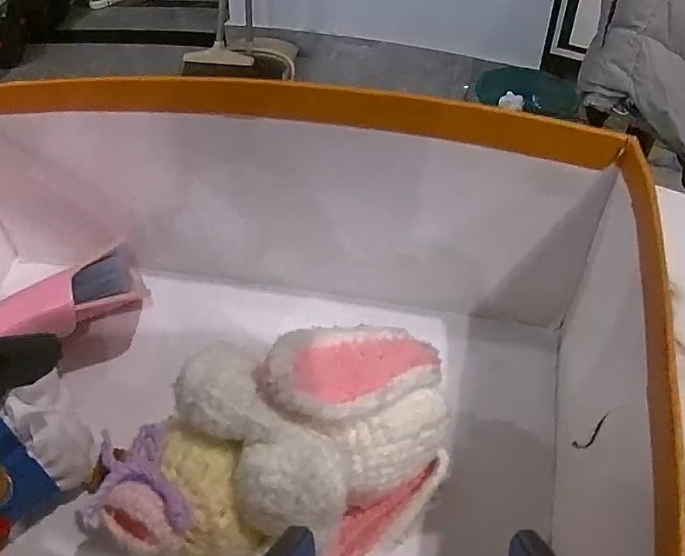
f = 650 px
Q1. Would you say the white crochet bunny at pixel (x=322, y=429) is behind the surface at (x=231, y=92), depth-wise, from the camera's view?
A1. No

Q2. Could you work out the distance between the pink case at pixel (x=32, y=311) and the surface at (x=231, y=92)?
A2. 11.6 centimeters

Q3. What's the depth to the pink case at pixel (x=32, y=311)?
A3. 24.3 centimeters

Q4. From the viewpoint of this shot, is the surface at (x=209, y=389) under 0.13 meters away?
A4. No

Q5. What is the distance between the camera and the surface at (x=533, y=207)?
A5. 23.3 centimeters

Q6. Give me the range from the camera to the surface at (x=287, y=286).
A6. 29.5 centimeters

